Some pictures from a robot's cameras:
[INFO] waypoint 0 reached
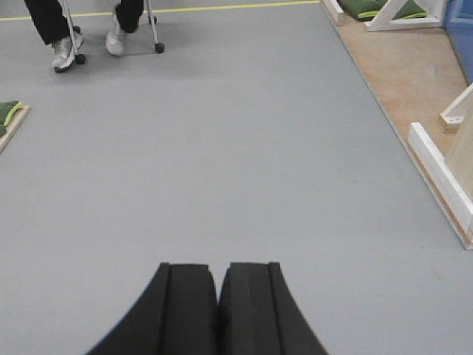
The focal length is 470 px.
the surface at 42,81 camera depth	2.42 meters
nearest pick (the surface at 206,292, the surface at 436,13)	The surface at 206,292
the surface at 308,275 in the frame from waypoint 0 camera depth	1.28 meters
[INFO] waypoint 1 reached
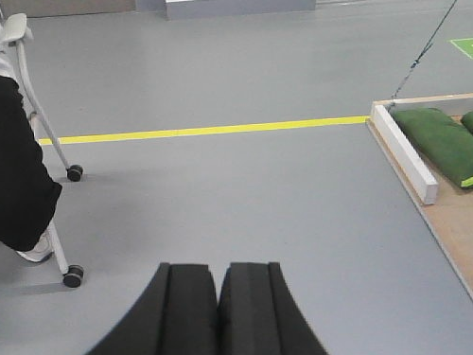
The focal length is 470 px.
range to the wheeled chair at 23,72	1.25 meters
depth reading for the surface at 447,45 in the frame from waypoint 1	2.54 meters
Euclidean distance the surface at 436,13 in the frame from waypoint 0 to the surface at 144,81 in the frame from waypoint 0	1.70 meters
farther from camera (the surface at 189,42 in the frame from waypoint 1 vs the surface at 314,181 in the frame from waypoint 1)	The surface at 189,42 in the frame from waypoint 1
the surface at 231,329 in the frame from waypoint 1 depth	0.10 meters
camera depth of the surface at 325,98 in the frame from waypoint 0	2.12 meters
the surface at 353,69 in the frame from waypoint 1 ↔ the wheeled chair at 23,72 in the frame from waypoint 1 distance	1.62 meters
